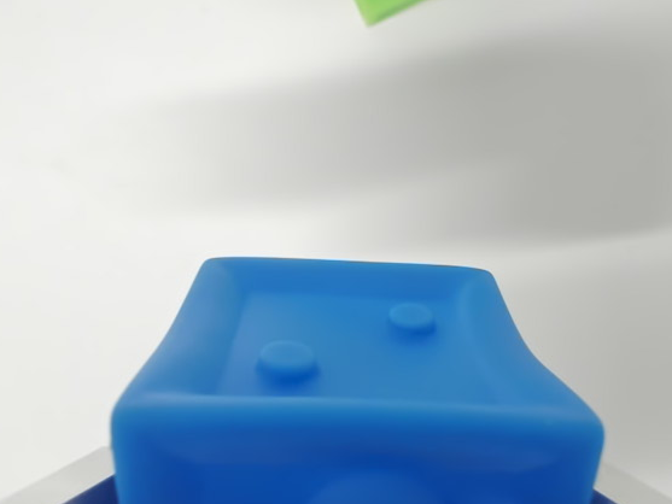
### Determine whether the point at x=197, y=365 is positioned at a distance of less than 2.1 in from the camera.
No.

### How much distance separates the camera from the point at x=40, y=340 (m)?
0.266

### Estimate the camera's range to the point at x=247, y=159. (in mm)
239

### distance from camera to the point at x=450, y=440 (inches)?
2.8

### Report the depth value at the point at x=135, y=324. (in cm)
26.2

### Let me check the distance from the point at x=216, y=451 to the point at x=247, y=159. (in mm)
180

